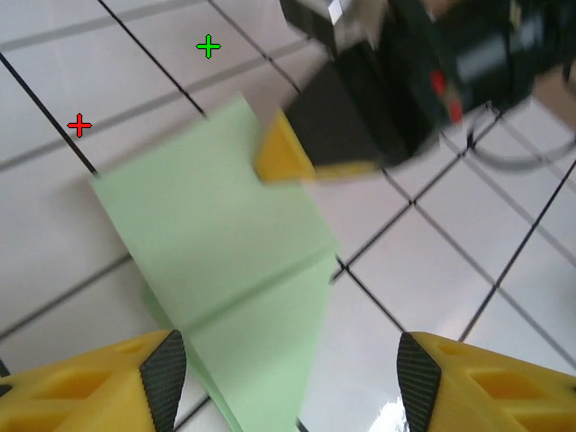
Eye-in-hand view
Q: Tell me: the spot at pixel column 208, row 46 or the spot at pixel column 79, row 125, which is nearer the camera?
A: The spot at pixel column 79, row 125
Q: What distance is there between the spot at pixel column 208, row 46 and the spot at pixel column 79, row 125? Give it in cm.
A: 14.5 cm
